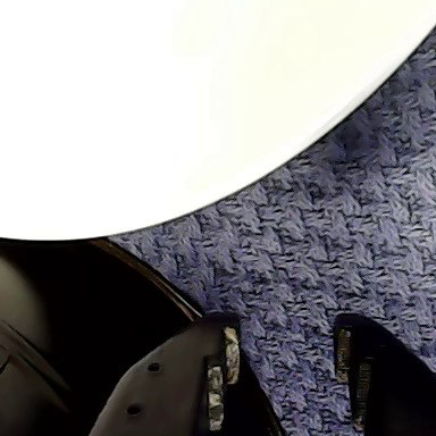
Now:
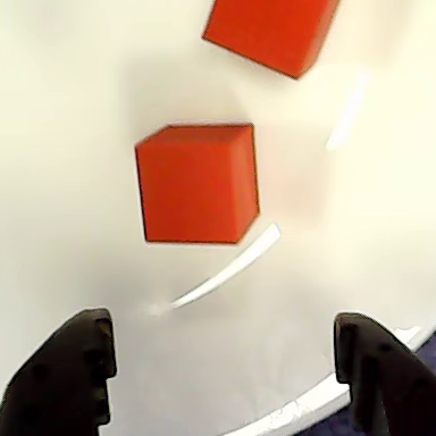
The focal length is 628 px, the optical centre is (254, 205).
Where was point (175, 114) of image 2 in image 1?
out of view
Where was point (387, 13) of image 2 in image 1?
out of view
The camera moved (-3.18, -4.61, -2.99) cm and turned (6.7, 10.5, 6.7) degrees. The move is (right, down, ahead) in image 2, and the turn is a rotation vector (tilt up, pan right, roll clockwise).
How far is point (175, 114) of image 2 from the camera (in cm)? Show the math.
In image 1: out of view, so can't triangulate
Depth ≈ 15.7 cm
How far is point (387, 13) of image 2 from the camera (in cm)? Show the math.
In image 1: out of view, so can't triangulate
Depth ≈ 13.8 cm
